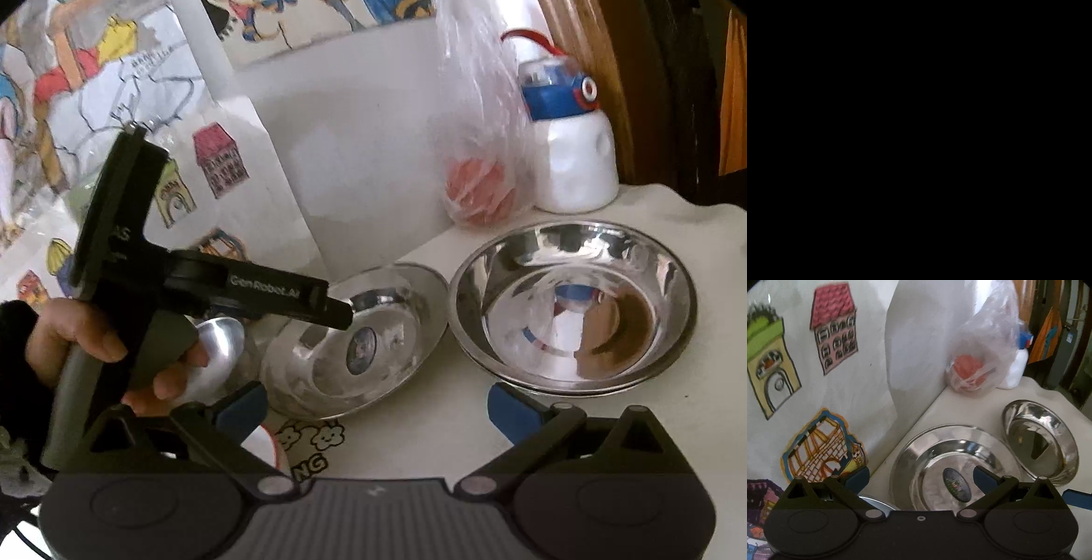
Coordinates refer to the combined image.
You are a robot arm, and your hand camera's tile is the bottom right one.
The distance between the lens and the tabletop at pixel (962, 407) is 11.0 in.
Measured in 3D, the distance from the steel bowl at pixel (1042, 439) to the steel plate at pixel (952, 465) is 6.9 in.
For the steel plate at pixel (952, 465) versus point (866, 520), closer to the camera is point (866, 520).
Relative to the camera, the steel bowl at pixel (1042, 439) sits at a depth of 8.8 in.
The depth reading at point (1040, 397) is 12.1 in.
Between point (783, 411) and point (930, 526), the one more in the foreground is point (930, 526).
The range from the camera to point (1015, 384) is 12.2 in.
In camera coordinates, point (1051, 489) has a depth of 2.6 in.
